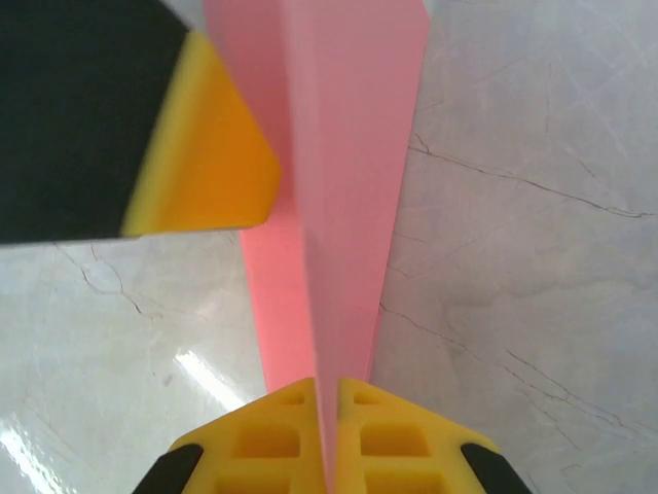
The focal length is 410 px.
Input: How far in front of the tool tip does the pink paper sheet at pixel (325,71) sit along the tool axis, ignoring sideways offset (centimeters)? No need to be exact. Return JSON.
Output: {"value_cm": 8}
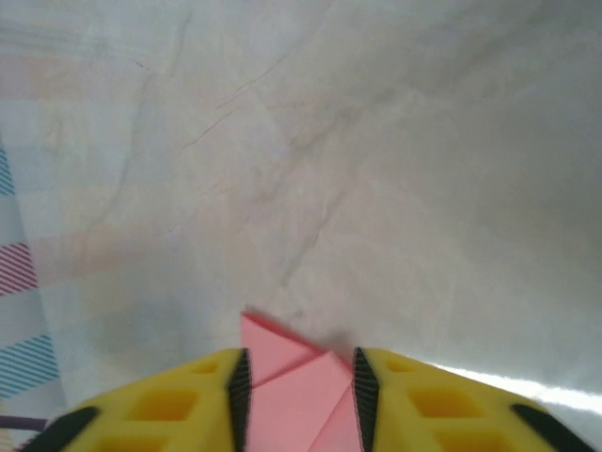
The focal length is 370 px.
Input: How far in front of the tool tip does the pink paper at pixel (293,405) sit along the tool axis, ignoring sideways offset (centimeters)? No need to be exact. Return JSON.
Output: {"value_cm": 7}
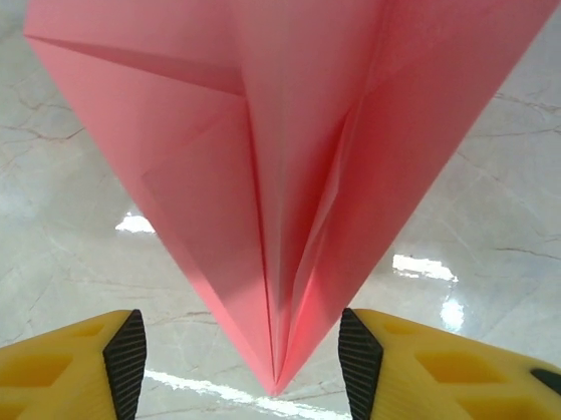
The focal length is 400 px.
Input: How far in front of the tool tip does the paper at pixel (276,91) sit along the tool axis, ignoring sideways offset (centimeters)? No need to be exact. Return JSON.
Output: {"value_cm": 3}
